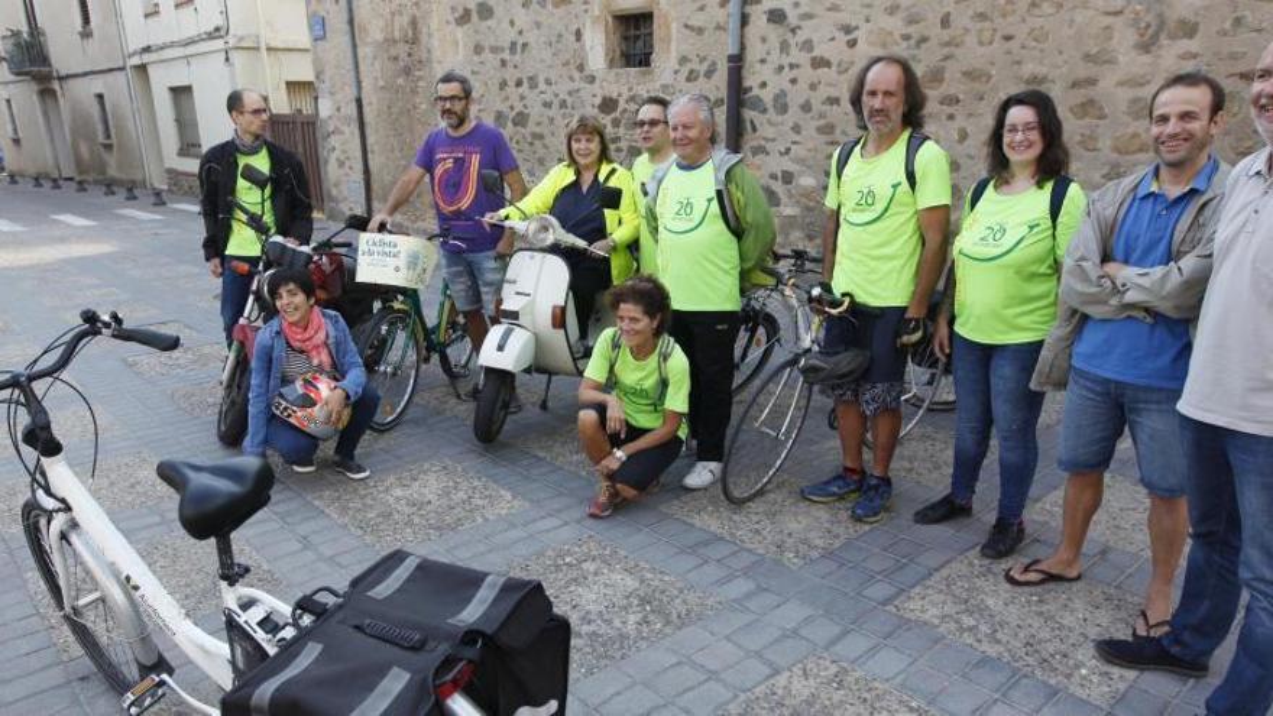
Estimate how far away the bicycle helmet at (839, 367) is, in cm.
365.4
